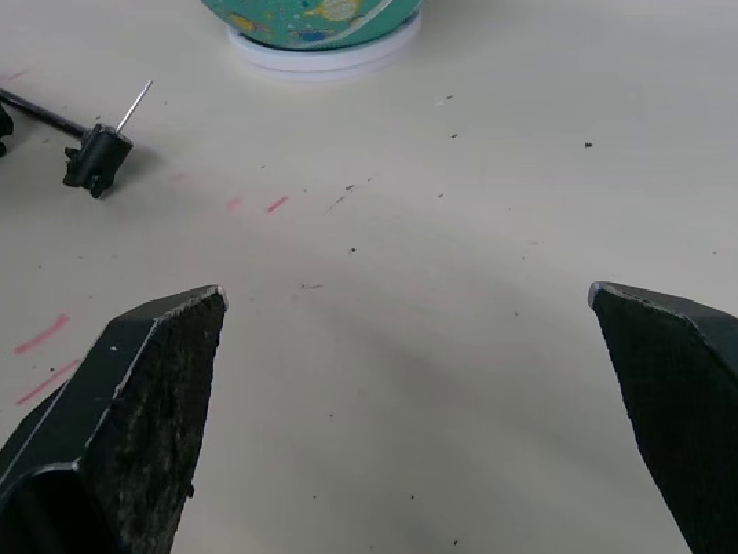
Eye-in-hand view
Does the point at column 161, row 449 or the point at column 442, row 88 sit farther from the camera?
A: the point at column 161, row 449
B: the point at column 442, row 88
B: the point at column 442, row 88
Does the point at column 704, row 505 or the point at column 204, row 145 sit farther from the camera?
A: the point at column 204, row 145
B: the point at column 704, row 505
A: the point at column 204, row 145
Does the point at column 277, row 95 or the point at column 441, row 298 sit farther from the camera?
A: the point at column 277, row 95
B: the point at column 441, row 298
A: the point at column 277, row 95
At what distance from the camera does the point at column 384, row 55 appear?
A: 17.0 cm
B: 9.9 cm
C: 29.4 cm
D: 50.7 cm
C: 29.4 cm
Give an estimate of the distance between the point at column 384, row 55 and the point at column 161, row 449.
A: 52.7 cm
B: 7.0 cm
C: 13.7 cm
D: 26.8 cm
D: 26.8 cm
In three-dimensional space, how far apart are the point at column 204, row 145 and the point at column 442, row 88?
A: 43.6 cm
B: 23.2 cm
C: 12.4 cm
C: 12.4 cm
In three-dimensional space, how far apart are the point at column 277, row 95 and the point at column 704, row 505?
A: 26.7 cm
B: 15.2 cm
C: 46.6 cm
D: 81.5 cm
A: 26.7 cm
